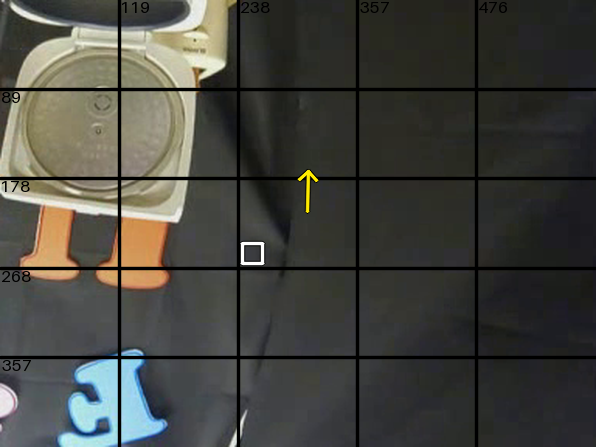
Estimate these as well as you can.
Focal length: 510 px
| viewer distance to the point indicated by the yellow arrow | 109 cm |
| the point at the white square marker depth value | 112 cm |
